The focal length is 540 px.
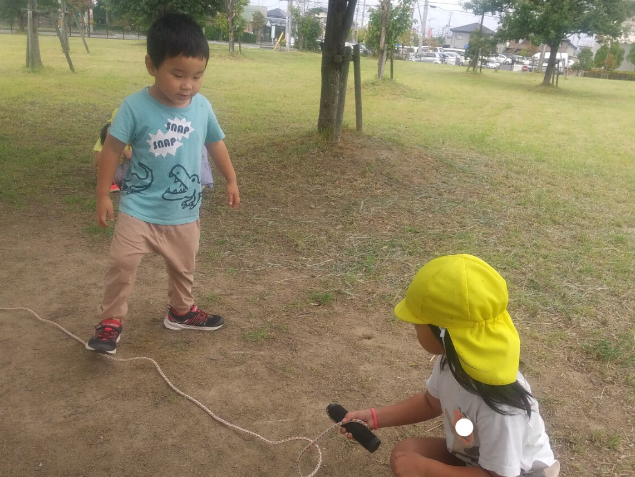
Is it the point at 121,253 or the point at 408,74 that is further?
the point at 408,74

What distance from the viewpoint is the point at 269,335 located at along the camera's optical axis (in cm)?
284

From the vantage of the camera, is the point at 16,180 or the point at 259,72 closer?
the point at 16,180

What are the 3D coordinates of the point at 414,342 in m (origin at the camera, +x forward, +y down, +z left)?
(2.86, 0.55, -0.52)

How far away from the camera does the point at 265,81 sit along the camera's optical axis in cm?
1507

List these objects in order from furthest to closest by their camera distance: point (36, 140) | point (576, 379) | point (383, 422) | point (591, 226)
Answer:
1. point (36, 140)
2. point (591, 226)
3. point (576, 379)
4. point (383, 422)

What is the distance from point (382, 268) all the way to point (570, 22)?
653 inches

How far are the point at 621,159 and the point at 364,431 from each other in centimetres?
735

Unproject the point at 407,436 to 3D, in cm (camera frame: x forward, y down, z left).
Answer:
(219, 80, -36)

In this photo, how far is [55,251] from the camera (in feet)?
12.3

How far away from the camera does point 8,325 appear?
2795mm

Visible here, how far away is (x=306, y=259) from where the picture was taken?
3821 mm

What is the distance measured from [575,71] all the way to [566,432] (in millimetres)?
37865

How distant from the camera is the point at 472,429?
4.73ft

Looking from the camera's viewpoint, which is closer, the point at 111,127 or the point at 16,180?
the point at 111,127

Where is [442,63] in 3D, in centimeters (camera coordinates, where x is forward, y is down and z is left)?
(3548, -1152, -824)

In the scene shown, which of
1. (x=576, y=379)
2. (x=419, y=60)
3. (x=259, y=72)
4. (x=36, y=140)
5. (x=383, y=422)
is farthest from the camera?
(x=419, y=60)

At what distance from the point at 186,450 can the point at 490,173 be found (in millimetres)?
5063

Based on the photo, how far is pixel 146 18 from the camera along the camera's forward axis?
456 inches

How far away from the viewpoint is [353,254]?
3.94m

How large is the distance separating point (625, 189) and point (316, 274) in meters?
4.16

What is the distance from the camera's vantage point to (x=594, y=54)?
1453 inches

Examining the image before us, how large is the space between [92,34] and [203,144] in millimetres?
29981
